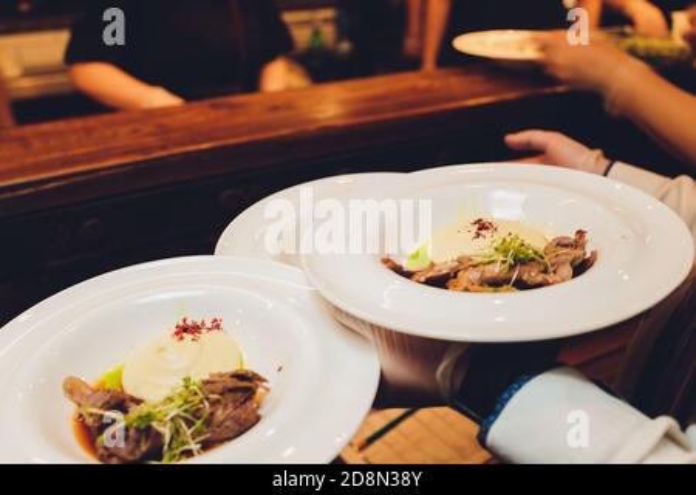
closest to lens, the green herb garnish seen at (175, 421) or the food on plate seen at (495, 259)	the green herb garnish
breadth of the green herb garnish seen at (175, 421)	50 mm
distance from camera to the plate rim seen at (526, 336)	550 mm
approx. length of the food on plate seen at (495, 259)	162 mm
